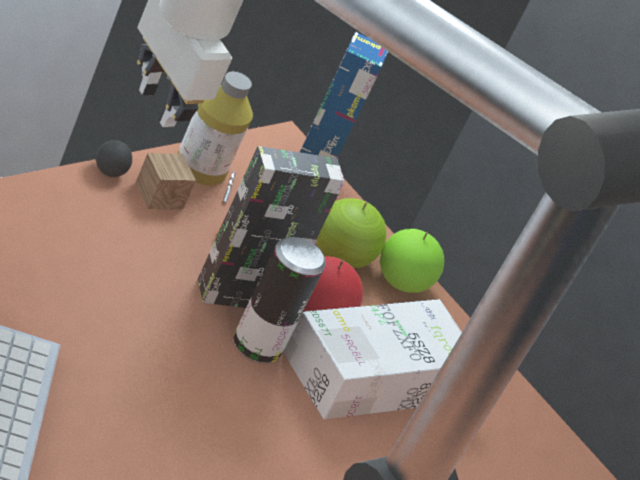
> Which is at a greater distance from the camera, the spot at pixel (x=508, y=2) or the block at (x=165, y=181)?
The spot at pixel (x=508, y=2)
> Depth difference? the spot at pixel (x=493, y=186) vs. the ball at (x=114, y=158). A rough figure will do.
0.5 m
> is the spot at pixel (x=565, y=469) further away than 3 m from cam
No
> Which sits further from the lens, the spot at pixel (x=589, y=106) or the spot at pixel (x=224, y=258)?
The spot at pixel (x=224, y=258)
